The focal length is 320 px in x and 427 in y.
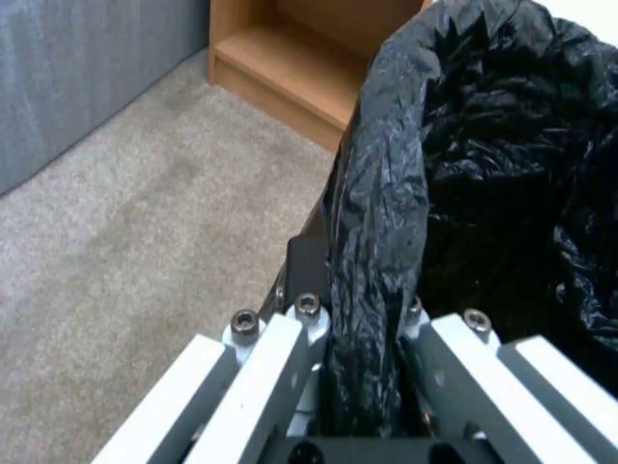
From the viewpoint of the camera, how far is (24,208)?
428mm

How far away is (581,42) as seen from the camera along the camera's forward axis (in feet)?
0.488

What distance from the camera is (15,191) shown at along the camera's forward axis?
1.434 feet

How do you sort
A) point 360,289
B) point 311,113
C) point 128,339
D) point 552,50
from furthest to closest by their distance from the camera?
point 311,113
point 128,339
point 552,50
point 360,289

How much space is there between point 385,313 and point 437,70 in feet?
0.254

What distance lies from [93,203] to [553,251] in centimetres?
54.4

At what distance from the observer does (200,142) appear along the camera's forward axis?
59.3cm

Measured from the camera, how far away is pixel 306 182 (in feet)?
2.008

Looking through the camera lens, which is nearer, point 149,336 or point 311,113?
point 149,336

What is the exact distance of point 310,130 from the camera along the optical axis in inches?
26.65

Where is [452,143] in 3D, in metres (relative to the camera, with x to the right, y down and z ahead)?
(0.082, -0.037, 0.178)

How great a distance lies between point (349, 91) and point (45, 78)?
0.536m

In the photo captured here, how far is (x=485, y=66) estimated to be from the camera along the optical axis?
155mm

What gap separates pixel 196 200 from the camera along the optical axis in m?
0.516

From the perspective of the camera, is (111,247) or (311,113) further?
(311,113)

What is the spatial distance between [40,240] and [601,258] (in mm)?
570

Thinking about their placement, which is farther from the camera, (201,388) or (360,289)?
(360,289)

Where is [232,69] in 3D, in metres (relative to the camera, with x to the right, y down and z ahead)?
(-0.165, -0.262, 0.681)

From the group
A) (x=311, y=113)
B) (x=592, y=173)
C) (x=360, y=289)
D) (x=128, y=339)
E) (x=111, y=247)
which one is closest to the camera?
(x=360, y=289)

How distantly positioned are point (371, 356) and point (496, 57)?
134 millimetres

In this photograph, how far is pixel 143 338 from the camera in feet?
1.251

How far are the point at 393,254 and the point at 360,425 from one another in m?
0.038

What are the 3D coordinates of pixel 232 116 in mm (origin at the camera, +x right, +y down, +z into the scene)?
(-159, -180, 660)
